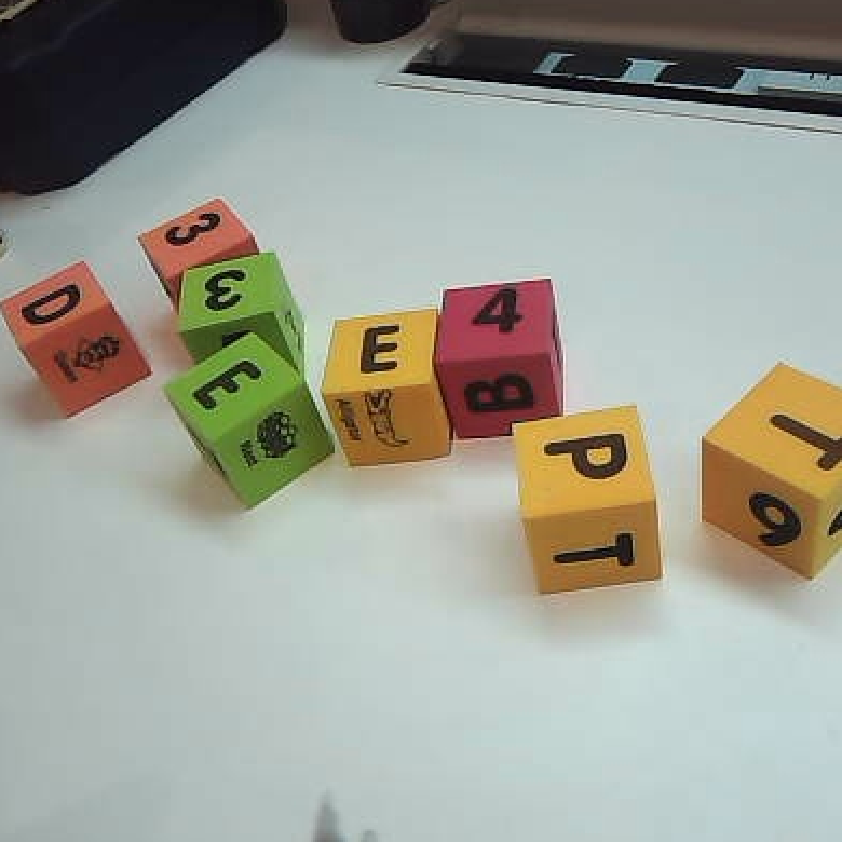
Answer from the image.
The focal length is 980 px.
[INFO] the green block seen at (245, 402) real width (cm): 5.4
[INFO] nearest pick (the black mug seen at (378, 11), the green block seen at (245, 402)): green block
